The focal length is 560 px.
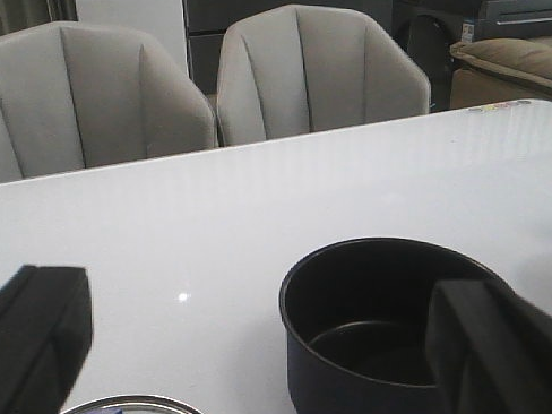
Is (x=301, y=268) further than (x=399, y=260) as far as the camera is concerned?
No

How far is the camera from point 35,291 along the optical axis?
96 mm

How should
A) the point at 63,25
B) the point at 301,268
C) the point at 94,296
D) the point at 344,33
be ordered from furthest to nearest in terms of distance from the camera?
the point at 344,33 > the point at 63,25 > the point at 94,296 > the point at 301,268

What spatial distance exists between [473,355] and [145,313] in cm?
47.6

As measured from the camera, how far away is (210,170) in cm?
82.1

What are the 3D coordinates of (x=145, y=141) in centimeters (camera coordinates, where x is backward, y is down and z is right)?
(-106.8, -12.6, -25.2)

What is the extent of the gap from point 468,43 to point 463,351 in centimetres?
183.7

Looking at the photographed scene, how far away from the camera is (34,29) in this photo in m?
1.008

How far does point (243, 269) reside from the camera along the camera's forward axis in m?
0.596

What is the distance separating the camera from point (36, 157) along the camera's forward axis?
1008 mm

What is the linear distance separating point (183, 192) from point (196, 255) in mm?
160

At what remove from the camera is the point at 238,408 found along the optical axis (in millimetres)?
434

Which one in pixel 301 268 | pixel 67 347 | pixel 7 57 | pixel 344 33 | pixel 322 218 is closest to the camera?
pixel 67 347

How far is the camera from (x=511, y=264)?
59.7cm

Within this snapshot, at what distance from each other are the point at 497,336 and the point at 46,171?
103.8 cm

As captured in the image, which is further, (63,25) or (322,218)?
(63,25)

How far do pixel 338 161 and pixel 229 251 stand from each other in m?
0.282

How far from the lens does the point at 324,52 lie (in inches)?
46.34

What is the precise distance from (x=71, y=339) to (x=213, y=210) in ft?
2.028

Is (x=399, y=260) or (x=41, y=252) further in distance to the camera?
(x=41, y=252)

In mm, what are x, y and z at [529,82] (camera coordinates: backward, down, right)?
(-1484, -330, 669)

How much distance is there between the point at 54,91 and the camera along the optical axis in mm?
1017

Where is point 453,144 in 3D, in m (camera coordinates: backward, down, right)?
(-0.889, -0.100, 0.280)
